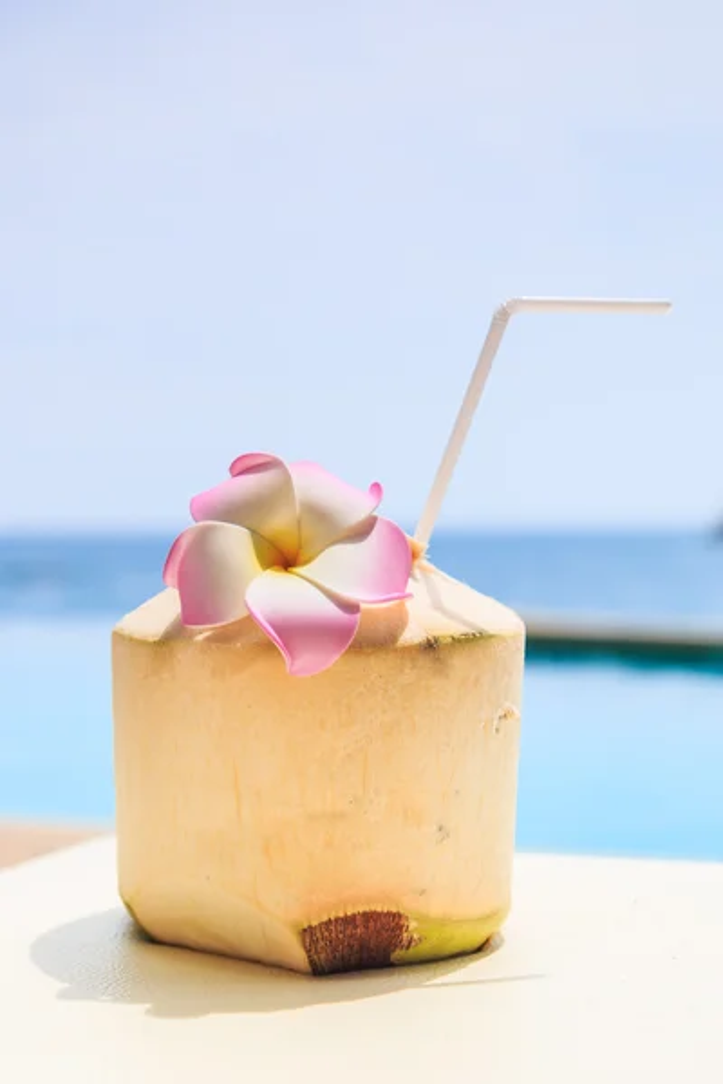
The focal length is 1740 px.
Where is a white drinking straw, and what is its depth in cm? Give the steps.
Pixel: (485, 373)
Endpoints: (414, 537), (577, 299)
Apparent size = sqrt((577 - 414)^2 + (537 - 299)^2) = 288 px
Actual size ≈ 9.1 cm
Depth = focal length * actual size / apparent size = 1740 * 9.1 / 288 = 55.0 cm
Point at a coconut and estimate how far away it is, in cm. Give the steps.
Pixel: (322, 784)
Endpoints: (120, 813), (517, 756)
Apparent size = sqrt((517 - 120)^2 + (813 - 756)^2) = 401 px
Actual size ≈ 11.9 cm
Depth = focal length * actual size / apparent size = 1740 * 11.9 / 401 = 51.6 cm
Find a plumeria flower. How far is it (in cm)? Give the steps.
Pixel: (288, 557)
Endpoints: (174, 542), (409, 575)
Apparent size = sqrt((409 - 174)^2 + (575 - 542)^2) = 237 px
Actual size ≈ 7.0 cm
Depth = focal length * actual size / apparent size = 1740 * 7.0 / 237 = 51.4 cm
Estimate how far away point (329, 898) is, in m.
0.513
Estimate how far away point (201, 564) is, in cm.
51.1
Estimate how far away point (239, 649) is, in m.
0.509
